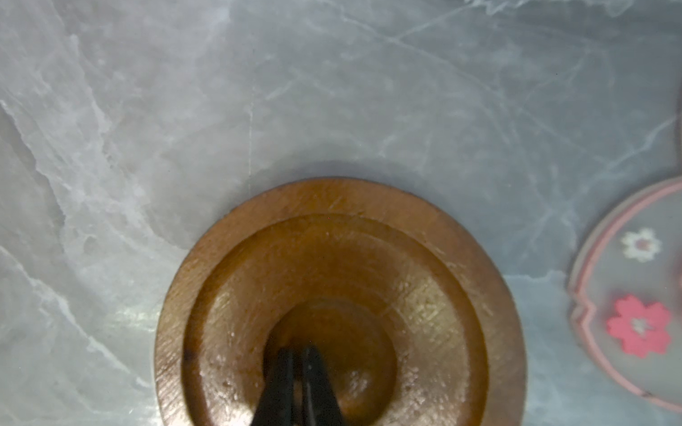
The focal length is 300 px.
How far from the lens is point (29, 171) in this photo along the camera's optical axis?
8.9 centimetres

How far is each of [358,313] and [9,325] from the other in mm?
123

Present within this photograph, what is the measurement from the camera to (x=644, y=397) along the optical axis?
0.369ft

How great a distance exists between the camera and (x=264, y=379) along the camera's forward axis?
0.316 feet

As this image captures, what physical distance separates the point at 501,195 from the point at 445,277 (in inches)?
1.21

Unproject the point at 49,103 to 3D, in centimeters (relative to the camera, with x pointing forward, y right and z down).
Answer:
(8.7, -9.9, -3.5)

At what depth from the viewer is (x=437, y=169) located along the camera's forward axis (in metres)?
0.100

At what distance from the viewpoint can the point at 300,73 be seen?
9.3 cm

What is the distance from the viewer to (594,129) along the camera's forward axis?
102 mm

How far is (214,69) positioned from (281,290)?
0.069 metres

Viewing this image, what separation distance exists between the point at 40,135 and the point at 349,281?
114 mm

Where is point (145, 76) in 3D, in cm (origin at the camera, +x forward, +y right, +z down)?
(8.9, -6.5, -4.2)

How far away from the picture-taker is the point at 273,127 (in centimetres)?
9.4

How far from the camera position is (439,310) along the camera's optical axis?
96 millimetres

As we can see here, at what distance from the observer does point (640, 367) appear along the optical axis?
0.365ft

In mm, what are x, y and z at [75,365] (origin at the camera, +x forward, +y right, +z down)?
(98, -94, 51)

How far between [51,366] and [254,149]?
10.3 cm

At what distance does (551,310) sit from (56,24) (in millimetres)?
183
